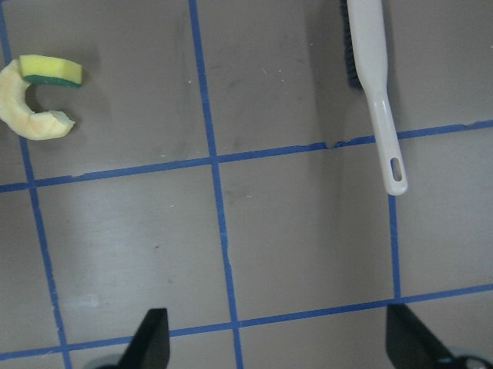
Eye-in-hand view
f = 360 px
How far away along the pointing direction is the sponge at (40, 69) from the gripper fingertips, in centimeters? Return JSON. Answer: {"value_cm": 26.5}
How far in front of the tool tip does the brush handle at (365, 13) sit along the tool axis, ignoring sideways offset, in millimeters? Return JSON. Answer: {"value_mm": 280}
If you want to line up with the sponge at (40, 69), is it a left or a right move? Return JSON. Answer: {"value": "left"}
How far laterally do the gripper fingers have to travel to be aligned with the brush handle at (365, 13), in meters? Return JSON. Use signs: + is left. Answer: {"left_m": -0.121}
